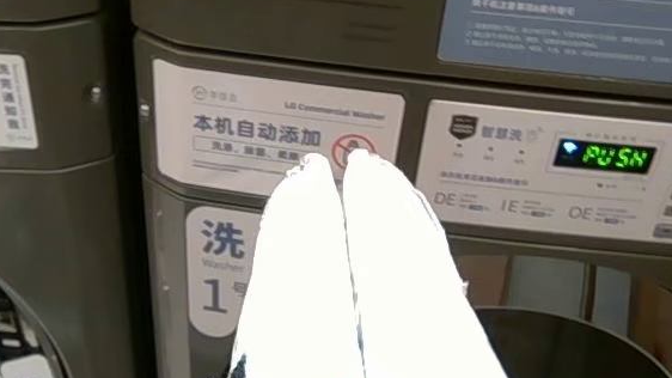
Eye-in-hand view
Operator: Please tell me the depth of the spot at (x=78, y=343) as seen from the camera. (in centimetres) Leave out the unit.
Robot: 80.4
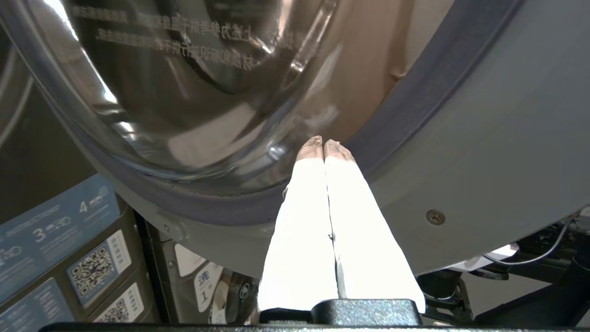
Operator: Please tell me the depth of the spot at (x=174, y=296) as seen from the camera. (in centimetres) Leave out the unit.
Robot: 76.9
